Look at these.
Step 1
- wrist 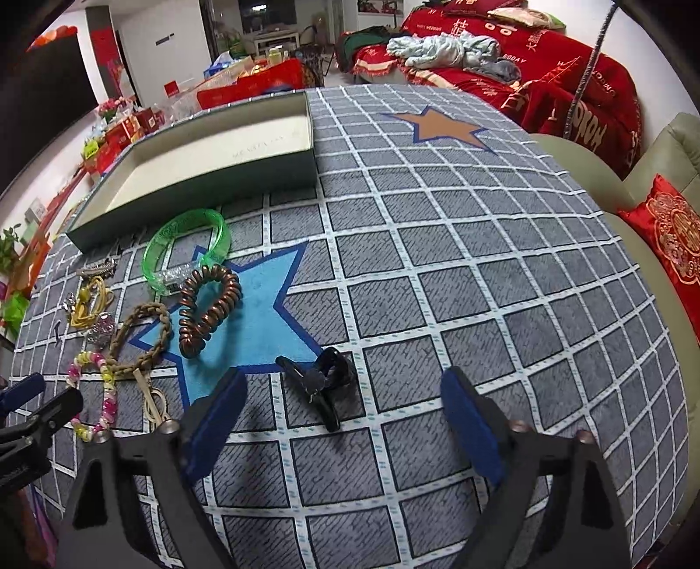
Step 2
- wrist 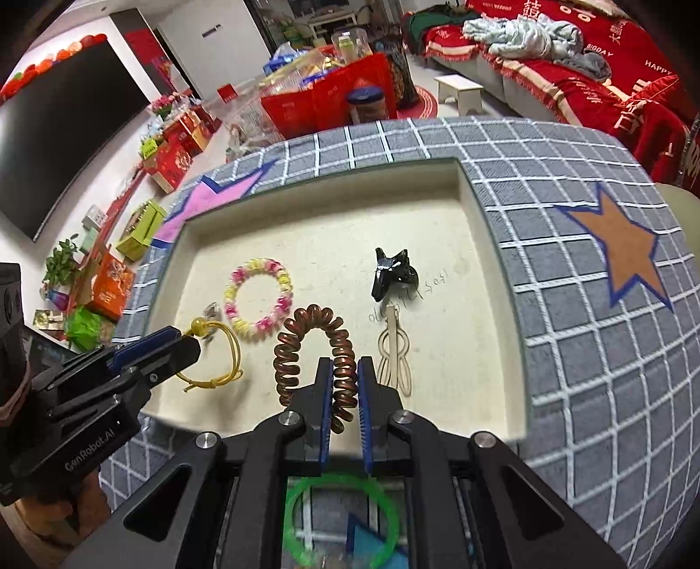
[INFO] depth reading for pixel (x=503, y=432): 13 cm
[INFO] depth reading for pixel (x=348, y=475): 13 cm
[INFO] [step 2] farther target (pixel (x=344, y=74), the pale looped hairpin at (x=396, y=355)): Pixel (x=344, y=74)
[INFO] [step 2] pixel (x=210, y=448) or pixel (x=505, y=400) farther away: Pixel (x=505, y=400)
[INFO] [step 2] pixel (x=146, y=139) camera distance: 173 cm
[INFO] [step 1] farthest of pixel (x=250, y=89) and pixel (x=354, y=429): Pixel (x=250, y=89)
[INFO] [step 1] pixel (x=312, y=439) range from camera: 11 cm
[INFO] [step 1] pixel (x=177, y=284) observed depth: 16 cm
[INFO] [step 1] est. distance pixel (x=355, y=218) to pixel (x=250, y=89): 76 cm
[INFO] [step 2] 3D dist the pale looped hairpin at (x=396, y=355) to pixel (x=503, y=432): 9 cm
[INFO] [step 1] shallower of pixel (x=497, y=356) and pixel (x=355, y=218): Pixel (x=497, y=356)
